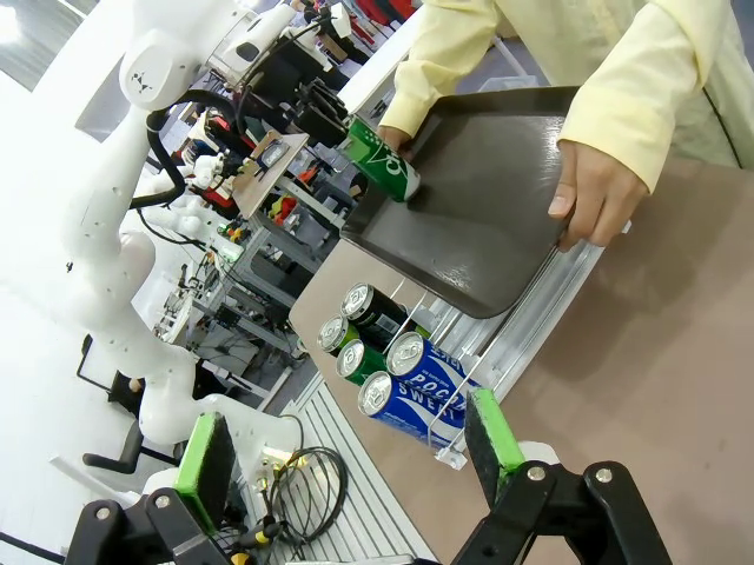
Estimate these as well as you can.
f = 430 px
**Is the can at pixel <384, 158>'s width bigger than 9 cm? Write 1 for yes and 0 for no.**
0

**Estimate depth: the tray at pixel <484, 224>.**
That's 48.3 cm.

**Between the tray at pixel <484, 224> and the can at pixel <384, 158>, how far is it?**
About 15.9 cm.

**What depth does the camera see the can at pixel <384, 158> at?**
About 53.8 cm.

